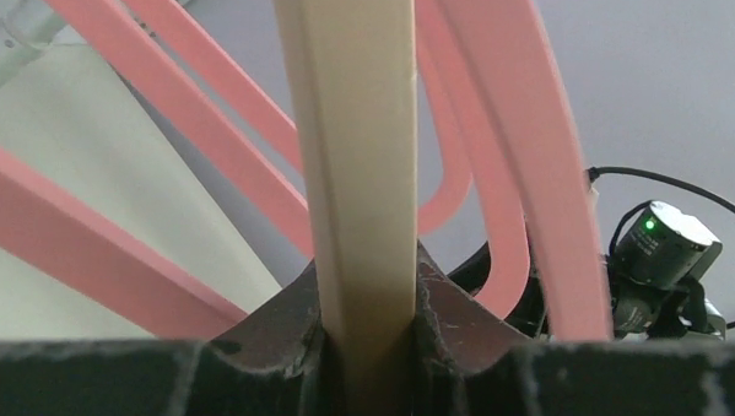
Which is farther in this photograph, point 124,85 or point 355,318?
point 124,85

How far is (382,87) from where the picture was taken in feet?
0.225

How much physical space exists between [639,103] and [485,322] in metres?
0.864

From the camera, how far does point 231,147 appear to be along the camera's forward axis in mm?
220

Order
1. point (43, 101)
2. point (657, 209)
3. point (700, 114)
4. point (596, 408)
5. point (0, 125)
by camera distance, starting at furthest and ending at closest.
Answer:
point (700, 114)
point (43, 101)
point (0, 125)
point (657, 209)
point (596, 408)

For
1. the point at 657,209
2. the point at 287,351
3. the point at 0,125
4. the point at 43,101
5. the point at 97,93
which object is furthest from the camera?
the point at 97,93

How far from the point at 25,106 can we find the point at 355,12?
0.688 m

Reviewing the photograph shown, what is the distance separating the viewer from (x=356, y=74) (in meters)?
0.067

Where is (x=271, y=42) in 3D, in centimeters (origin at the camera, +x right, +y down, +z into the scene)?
(-15.5, -26.9, 84.6)

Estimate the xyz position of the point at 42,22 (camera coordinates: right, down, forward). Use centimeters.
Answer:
(-16.7, -9.5, 26.8)

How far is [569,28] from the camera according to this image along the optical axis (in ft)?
2.615

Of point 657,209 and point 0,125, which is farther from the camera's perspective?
point 0,125

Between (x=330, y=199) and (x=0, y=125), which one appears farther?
(x=0, y=125)

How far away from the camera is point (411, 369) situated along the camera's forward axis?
80mm

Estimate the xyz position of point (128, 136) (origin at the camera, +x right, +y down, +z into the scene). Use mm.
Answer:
(-344, -103, 760)

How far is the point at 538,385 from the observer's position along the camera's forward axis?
0.033m

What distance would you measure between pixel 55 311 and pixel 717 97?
0.939m

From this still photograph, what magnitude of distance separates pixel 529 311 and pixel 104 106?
64.5 cm

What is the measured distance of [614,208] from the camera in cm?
86.6

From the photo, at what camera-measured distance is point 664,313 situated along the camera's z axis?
0.469 meters

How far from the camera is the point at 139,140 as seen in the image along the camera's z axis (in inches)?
30.66

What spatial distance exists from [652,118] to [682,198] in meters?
0.144

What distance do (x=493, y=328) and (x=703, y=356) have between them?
50mm
